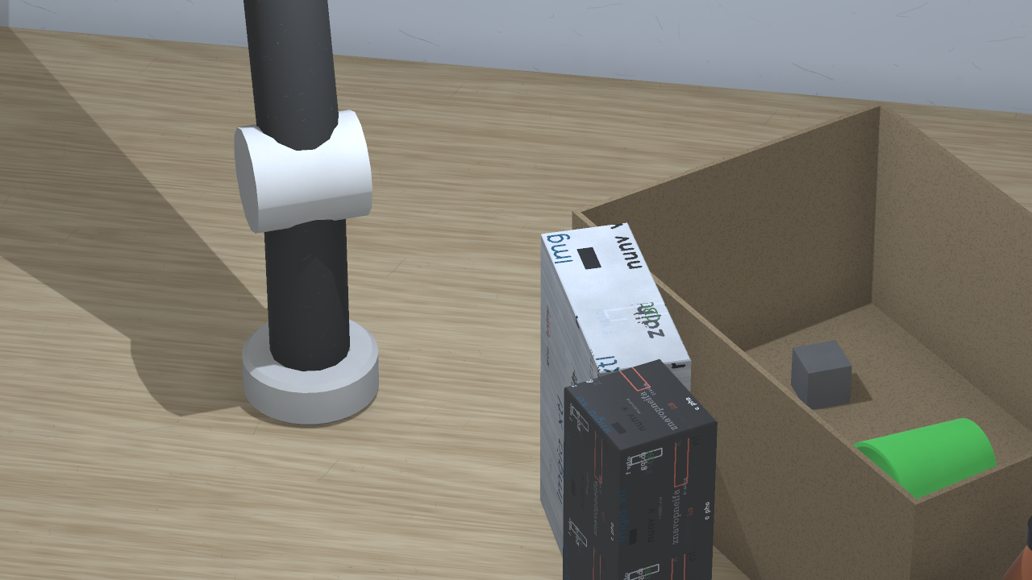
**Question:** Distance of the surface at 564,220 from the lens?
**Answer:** Around 283 cm

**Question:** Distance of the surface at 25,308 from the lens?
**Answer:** Around 274 cm

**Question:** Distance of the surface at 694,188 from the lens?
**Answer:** Around 258 cm

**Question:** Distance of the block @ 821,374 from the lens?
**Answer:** Around 262 cm

